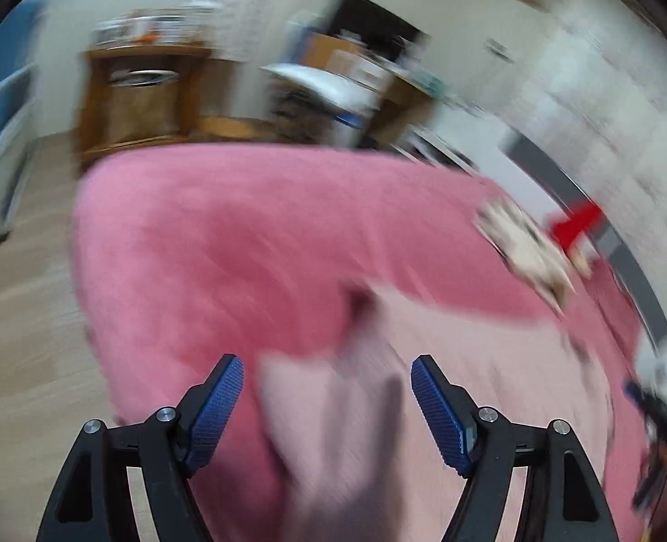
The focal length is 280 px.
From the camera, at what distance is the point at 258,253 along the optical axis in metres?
0.218

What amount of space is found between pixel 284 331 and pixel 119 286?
4.79 inches

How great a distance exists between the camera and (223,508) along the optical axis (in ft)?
0.308

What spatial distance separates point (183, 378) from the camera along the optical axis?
133 mm

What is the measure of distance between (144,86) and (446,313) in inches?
42.27

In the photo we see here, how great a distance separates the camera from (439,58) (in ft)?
5.215

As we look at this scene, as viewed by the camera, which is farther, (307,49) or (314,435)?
(307,49)

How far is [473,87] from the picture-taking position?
4.955 ft

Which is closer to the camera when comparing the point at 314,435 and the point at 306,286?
the point at 314,435

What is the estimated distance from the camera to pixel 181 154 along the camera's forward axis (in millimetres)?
278

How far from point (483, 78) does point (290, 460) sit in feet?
7.443

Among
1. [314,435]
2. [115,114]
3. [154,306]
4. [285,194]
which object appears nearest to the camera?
[314,435]

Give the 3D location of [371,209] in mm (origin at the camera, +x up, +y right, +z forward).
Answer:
(79, 49, 351)

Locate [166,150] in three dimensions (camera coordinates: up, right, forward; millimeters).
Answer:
(148, -200, 273)

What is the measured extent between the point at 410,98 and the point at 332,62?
70.1 centimetres

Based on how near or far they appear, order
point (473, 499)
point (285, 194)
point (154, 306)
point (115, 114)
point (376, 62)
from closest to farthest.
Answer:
1. point (473, 499)
2. point (154, 306)
3. point (285, 194)
4. point (115, 114)
5. point (376, 62)

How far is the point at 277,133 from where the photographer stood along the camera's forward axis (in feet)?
3.064

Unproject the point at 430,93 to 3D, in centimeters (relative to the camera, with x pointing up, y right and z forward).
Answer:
(131.2, 71.5, 167.3)

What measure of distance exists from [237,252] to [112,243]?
0.343ft

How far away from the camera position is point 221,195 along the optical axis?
0.249 m

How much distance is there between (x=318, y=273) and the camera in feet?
0.754

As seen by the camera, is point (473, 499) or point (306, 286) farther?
point (306, 286)

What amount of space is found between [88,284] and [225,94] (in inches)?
64.05
